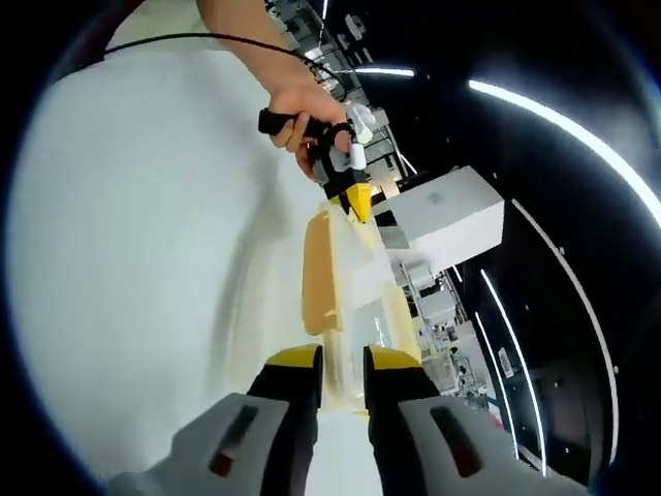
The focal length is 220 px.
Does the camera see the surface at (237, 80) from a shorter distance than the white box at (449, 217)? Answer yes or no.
yes
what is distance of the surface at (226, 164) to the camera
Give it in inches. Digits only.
8.3
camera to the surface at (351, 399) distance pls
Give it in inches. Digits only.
4.1
